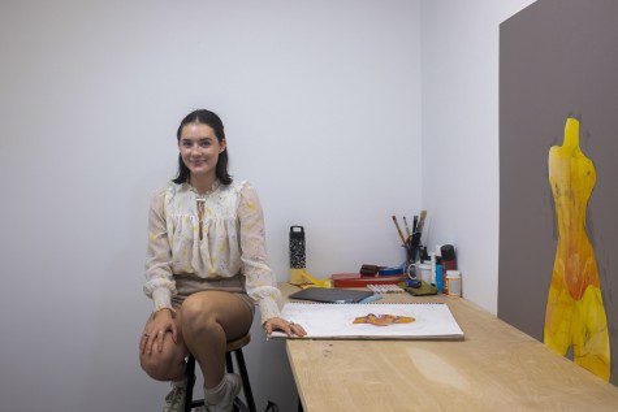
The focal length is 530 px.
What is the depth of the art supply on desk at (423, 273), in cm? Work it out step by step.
Opposite edges: (426, 263), (426, 282)
Real span parallel to the image plane: about 8.3 cm
Span in pixels = 282 - 263 = 19 px
Depth = focal length * real span / span in pixels = 530 * 8.3 / 19 = 231.5 cm
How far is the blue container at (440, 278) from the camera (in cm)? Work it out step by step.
Opposite edges: (440, 264), (439, 292)
Real span parallel to the image plane: about 11.4 cm
Span in pixels = sqrt((440 - 439)^2 + (292 - 264)^2) = 28 px
Depth = focal length * real span / span in pixels = 530 * 11.4 / 28 = 215.8 cm
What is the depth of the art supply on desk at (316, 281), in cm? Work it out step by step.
Opposite edges: (301, 285), (332, 285)
Real span parallel to the image plane: about 13.9 cm
Span in pixels = 332 - 301 = 31 px
Depth = focal length * real span / span in pixels = 530 * 13.9 / 31 = 237.6 cm
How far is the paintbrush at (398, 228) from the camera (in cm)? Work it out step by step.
Opposite edges: (392, 214), (405, 245)
Real span parallel to the image plane: about 16.0 cm
Span in pixels = sqrt((405 - 392)^2 + (245 - 214)^2) = 34 px
Depth = focal length * real span / span in pixels = 530 * 16.0 / 34 = 249.4 cm
